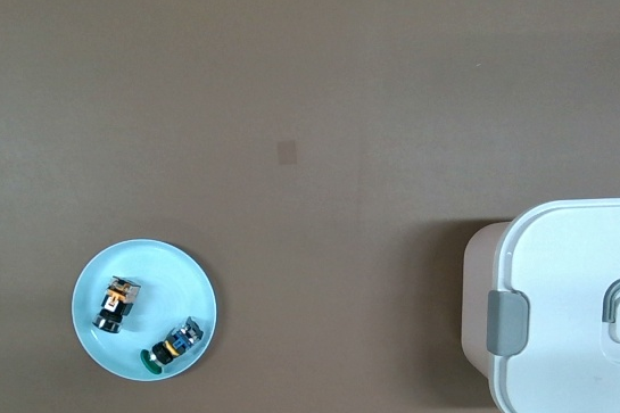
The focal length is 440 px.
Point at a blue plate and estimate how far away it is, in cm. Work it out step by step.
Pixel: (176, 291)
Edges: (93, 259), (194, 361)
Span in the image = √((194 − 93)² + (361 − 259)²) = 144 px
Real span ≈ 18.4 cm
Distance = focal length × real span / span in the image = 440 × 18.4 / 144 = 56.2 cm
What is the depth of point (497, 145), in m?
0.563
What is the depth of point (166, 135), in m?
0.559
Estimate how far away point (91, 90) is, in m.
0.553
